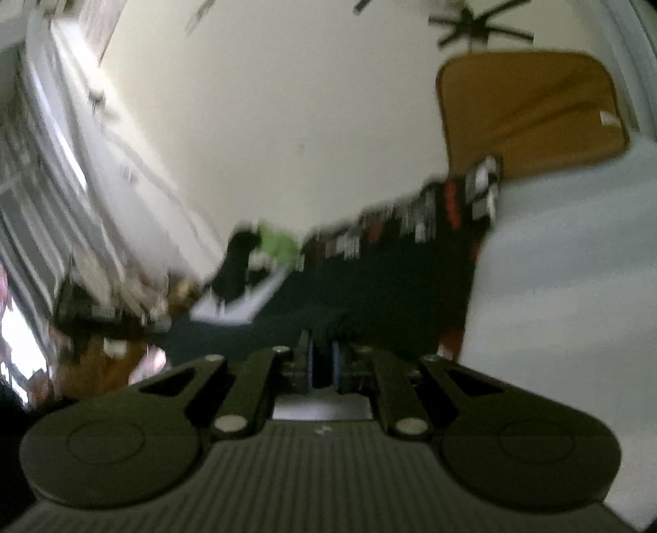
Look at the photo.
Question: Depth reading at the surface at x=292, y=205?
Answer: ~82.5 centimetres

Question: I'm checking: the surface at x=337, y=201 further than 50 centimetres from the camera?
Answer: yes

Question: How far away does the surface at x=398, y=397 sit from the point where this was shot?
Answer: ~6.8 centimetres

